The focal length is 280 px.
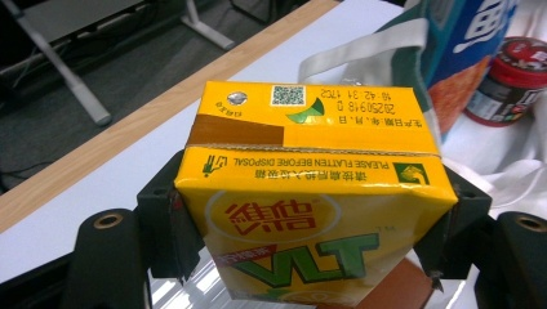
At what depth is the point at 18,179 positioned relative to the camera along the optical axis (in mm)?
1136

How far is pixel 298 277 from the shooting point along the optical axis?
110mm

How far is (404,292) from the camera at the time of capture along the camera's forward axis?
17.4cm

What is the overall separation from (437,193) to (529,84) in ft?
0.979

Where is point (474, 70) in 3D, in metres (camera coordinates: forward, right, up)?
(0.230, 0.166, 0.070)

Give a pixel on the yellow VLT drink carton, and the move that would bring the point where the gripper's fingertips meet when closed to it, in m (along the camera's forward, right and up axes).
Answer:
(314,213), offset (-0.039, 0.001, -0.008)

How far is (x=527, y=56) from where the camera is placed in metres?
0.270

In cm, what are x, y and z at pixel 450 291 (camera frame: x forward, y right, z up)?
(22.6, 14.4, -11.2)

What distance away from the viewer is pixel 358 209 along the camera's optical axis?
0.236 feet

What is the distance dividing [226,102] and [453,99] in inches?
9.55

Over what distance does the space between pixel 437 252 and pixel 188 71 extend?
1.543 meters

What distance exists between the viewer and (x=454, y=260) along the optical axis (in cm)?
7.6

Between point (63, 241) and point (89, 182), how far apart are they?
0.069m

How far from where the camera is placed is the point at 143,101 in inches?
53.57

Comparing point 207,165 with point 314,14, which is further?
point 314,14

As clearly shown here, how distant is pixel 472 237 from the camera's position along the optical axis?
7.3 centimetres

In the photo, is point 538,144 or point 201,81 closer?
point 538,144

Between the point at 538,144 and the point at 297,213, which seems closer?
the point at 297,213
